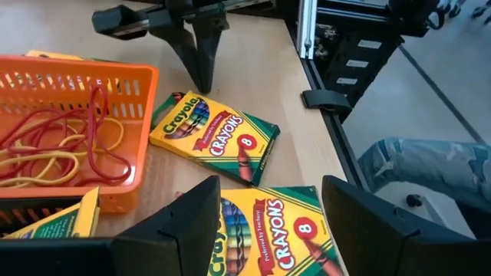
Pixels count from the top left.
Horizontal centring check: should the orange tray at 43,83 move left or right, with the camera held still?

right

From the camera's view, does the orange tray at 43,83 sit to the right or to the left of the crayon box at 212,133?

left

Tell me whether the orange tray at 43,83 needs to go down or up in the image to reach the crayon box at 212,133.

down

